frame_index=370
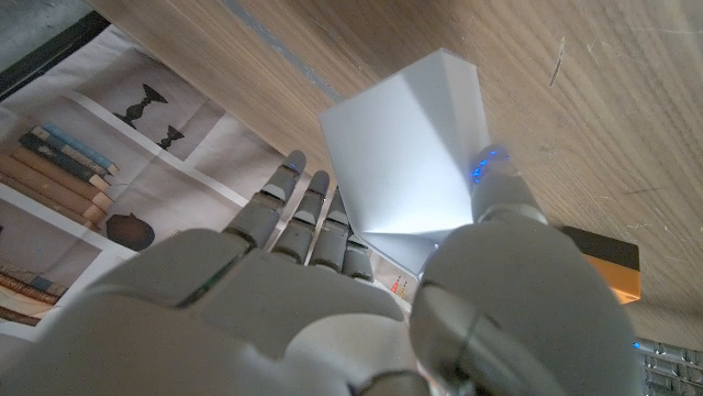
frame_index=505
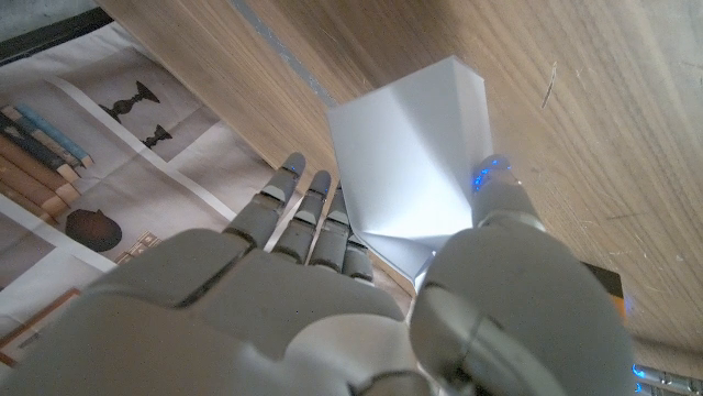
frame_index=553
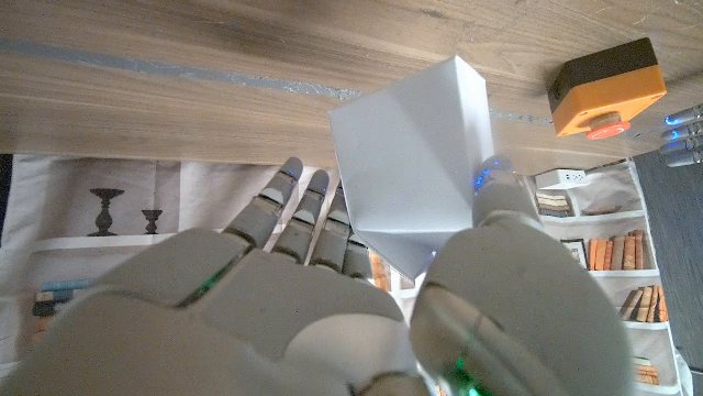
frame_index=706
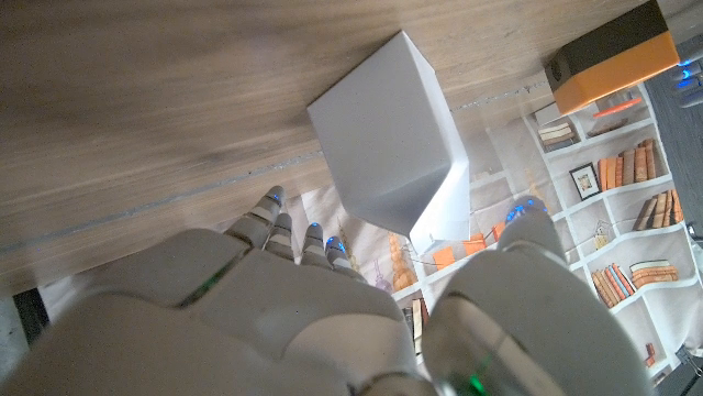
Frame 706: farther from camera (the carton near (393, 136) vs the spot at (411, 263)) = the spot at (411, 263)
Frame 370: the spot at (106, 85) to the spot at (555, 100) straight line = 66.7 centimetres
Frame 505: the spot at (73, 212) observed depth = 37.1 centimetres
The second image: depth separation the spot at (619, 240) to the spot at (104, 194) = 11.2 centimetres
